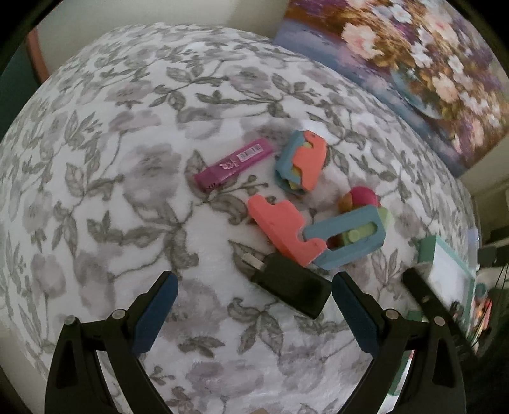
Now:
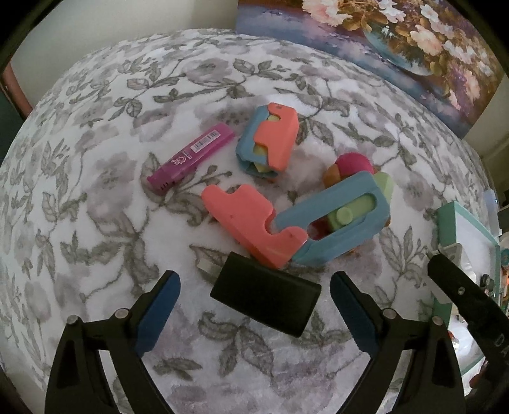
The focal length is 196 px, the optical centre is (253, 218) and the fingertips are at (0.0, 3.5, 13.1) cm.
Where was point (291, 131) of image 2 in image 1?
[320, 159]
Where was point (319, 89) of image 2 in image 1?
[343, 120]
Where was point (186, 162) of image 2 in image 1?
[233, 168]
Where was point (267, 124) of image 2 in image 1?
[303, 149]
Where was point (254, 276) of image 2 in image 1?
[292, 270]
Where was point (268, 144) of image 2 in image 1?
[303, 168]
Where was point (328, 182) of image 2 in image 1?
[342, 207]
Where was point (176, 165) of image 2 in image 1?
[224, 169]
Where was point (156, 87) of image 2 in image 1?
[199, 83]
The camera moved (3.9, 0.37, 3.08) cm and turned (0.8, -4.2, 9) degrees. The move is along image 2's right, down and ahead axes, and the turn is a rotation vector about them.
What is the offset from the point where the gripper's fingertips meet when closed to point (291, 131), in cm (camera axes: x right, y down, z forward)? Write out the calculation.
Match in image 1: (320, 159)
Lens distortion: small
Without the rotation = (320, 159) rotated by (-0.8, 4.2, -9) degrees = (326, 149)
Disparity in x = 326 - 291 = 35 px
Pixels from centre = 326 - 253 = 73 px
Depth = (focal length · move right - pixels from centre · move ahead) / disparity = (196 · 3.9 - 73 · 3.08) / 35 = (764.4 - 224.84) / 35 = 539.56 / 35 = 15.4 cm
Right of the camera ≈ 3.2 cm
Down from the camera ≈ -7.5 cm
From the fingertips = (right, down, depth) - fingertips = (3.2, -7.5, 15.4) - (0.0, 3.5, 13.1) = (3.2, -11.0, 2.3) cm
Between the fingers? no
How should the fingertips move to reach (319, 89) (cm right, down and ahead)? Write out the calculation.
Match in image 1: (343, 120)
Lens distortion: significant, but it mostly cancels in the depth
Without the rotation = (343, 120) rotated by (-0.8, 4.2, -9) degrees = (343, 106)
Disparity in x = 343 - 319 = 24 px
Pixels from centre = 343 - 253 = 90 px
Depth = (focal length · move right - pixels from centre · move ahead) / disparity = (196 · 3.9 - 90 · 3.08) / 24 = (764.4 - 277.2) / 24 = 487.2 / 24 = 20.3 cm
Right of the camera ≈ 8.5 cm
Down from the camera ≈ -16.7 cm
From the fingertips = (right, down, depth) - fingertips = (8.5, -16.7, 20.3) - (0.0, 3.5, 13.1) = (8.5, -20.2, 7.2) cm
Between the fingers? no
